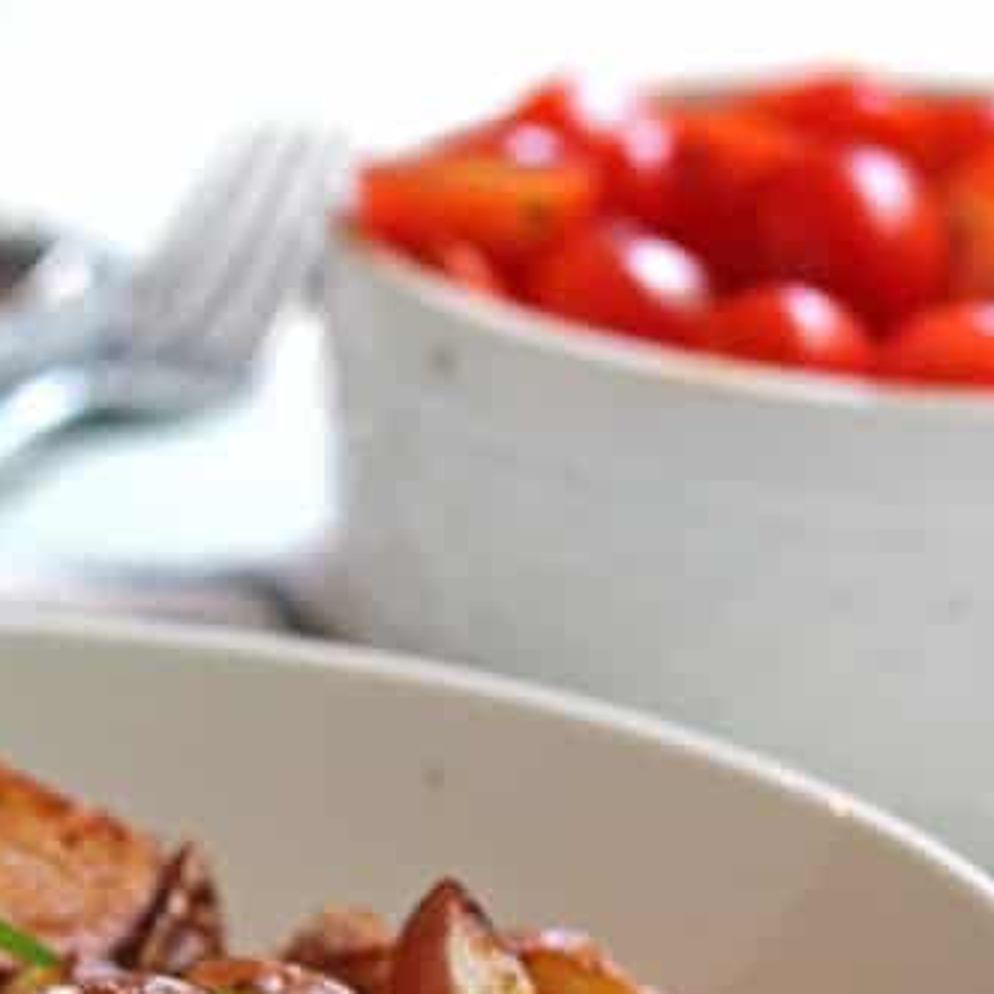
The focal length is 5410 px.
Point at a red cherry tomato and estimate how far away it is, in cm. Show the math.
Position in the image: (472, 205)
Edges: (358, 202), (593, 205)
Span in pixels = sqrt((593 - 358)^2 + (205 - 202)^2) = 235 px
Real span: about 3.7 cm
Distance from the camera = focal length * real span / span in pixels = 5410 * 3.7 / 235 = 85.2 cm
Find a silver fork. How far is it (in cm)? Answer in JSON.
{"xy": [64, 367], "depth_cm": 97.1}
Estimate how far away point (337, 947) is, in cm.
69.4
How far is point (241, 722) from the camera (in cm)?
75.6
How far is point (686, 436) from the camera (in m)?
0.808
